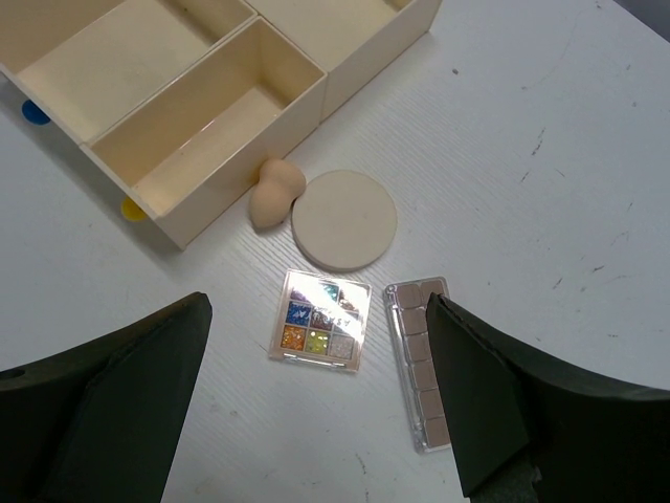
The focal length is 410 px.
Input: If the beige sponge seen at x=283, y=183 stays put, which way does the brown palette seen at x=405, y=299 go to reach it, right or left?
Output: Left.
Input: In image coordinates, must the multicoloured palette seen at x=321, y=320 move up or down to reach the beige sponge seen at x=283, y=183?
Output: Up.
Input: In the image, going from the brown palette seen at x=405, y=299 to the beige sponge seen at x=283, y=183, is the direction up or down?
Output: Up.
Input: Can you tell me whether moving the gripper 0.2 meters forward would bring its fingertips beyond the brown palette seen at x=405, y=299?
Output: Yes.
